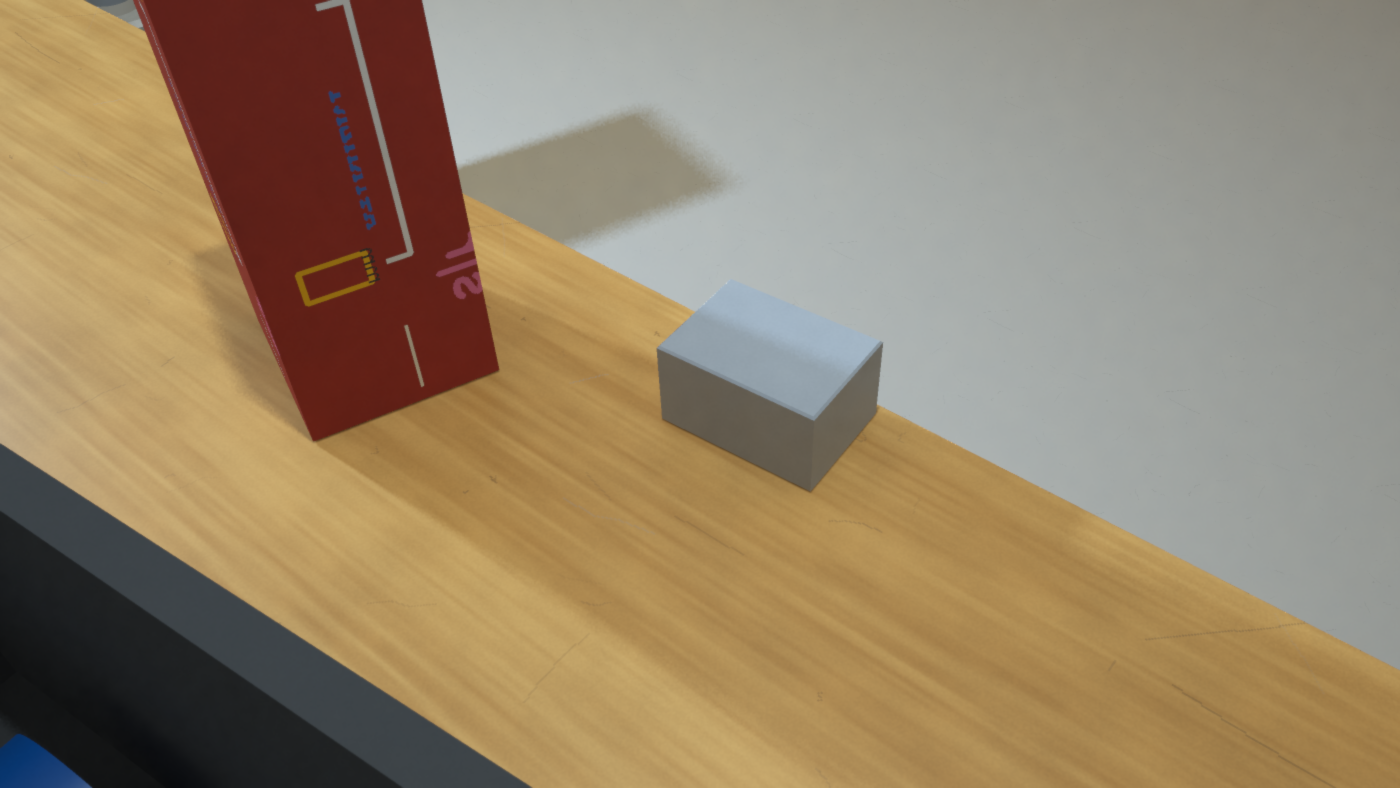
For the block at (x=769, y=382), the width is 64 mm.
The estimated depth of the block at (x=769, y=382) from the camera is 333 mm.
